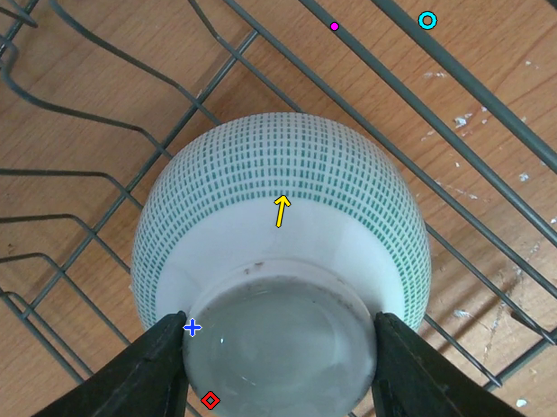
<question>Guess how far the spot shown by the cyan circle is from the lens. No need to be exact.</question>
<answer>167 millimetres</answer>
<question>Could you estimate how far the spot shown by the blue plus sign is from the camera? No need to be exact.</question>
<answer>82 millimetres</answer>
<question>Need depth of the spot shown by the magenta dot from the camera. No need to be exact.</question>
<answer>169 millimetres</answer>
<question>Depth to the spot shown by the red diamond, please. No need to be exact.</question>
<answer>87 millimetres</answer>
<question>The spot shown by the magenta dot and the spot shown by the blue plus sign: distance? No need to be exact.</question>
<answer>153 millimetres</answer>
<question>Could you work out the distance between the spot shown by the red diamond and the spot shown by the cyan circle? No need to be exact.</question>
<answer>182 millimetres</answer>
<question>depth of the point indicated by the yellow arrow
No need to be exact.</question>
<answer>90 millimetres</answer>
